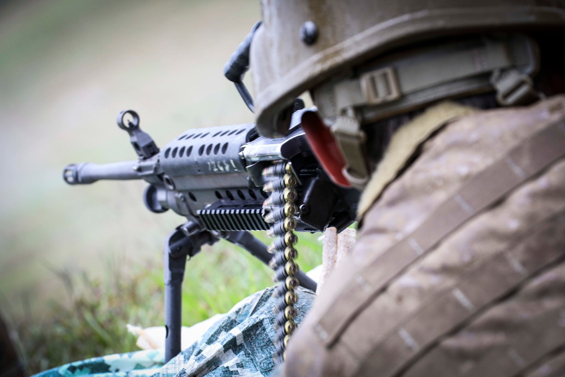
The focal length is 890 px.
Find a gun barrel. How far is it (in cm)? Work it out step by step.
Pixel: (99, 172)
Opposite edges: (62, 174), (134, 170)
Size in pixels = sqrt((134 - 62)^2 + (174 - 170)^2) = 72 px
Actual size ≈ 14.2 cm
Distance from the camera = focal length * actual size / size in pixels = 890 * 14.2 / 72 = 175.5 cm
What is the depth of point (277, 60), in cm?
95.0
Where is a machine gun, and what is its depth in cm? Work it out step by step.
Pixel: (230, 198)
Opposite edges: (65, 169), (352, 221)
Size in pixels = sqrt((352 - 65)^2 + (221 - 169)^2) = 292 px
Actual size ≈ 45.8 cm
Distance from the camera = focal length * actual size / size in pixels = 890 * 45.8 / 292 = 139.6 cm
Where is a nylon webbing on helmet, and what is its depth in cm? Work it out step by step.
Pixel: (424, 87)
Opposite edges: (326, 121), (534, 50)
Size in pixels = sqrt((534 - 326)^2 + (121 - 50)^2) = 220 px
Actual size ≈ 22.2 cm
Distance from the camera = focal length * actual size / size in pixels = 890 * 22.2 / 220 = 89.8 cm
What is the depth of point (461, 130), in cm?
87.3
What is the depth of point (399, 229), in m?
0.87
